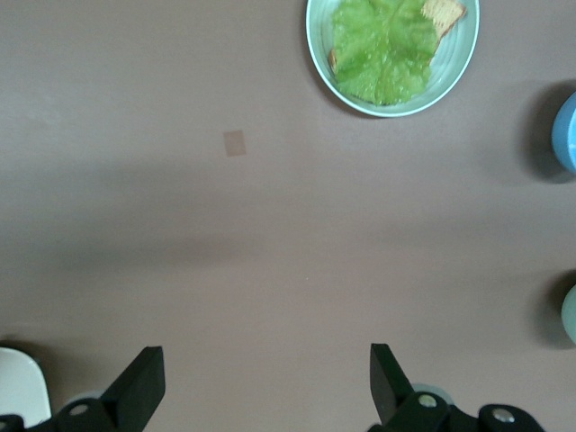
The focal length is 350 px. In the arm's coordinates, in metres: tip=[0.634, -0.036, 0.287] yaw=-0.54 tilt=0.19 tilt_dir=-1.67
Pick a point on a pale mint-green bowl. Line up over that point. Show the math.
Pale mint-green bowl: pixel (451, 60)
Where the gripper would land: (263, 211)
Error right in the image ≈ 0.228 m
Error up in the image ≈ 0.175 m
Image right, in the arm's axes = (cos(yaw), sin(yaw)) = (cos(-0.54), sin(-0.54)) = (0.858, -0.514)
Image up, in the arm's axes = (-sin(yaw), cos(yaw)) = (0.514, 0.858)
Move = error right × image right + error up × image up = 0.228 × (0.858, -0.514) + 0.175 × (0.514, 0.858) = (0.286, 0.033) m
Goal = tip + move = (0.634, -0.036) + (0.286, 0.033) = (0.920, -0.003) m
Distance to move = √(0.286² + 0.033²) = 0.288 m
Lined up before the move (within 0.02 m)? 0.288 ≥ 0.02, so no
